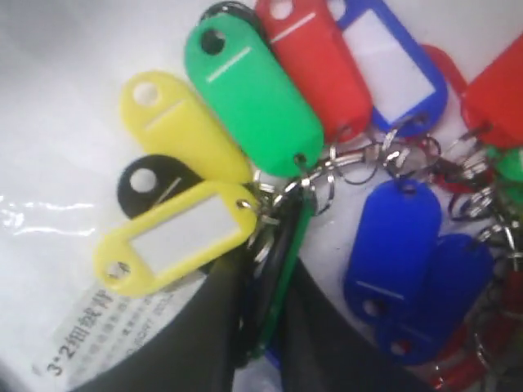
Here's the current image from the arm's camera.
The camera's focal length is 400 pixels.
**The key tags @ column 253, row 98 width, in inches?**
About 0.8 in.

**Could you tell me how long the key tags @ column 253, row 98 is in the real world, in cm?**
4.2 cm, roughly.

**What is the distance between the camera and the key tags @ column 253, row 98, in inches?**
About 4.2 in from the camera.

